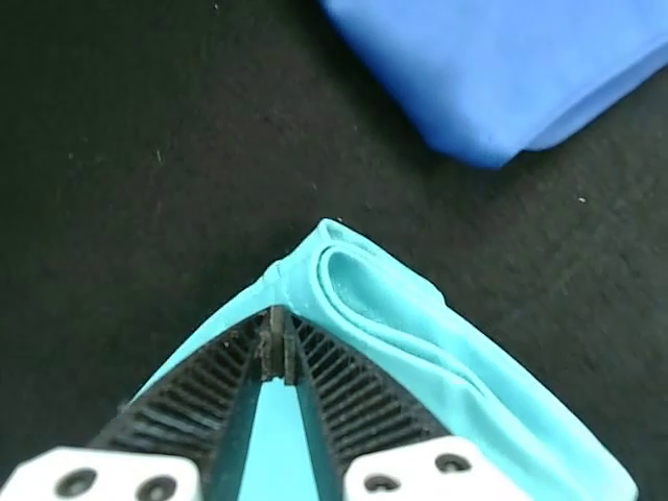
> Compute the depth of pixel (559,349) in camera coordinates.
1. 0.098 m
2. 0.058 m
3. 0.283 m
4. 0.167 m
4. 0.167 m
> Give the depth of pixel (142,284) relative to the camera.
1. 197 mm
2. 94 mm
1. 197 mm
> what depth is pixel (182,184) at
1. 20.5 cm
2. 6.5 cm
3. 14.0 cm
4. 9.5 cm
1. 20.5 cm
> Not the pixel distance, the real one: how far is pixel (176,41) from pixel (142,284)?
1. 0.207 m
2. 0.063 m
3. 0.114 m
3. 0.114 m
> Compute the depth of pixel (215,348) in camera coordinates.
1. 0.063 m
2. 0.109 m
2. 0.109 m
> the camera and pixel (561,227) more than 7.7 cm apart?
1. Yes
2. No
1. Yes
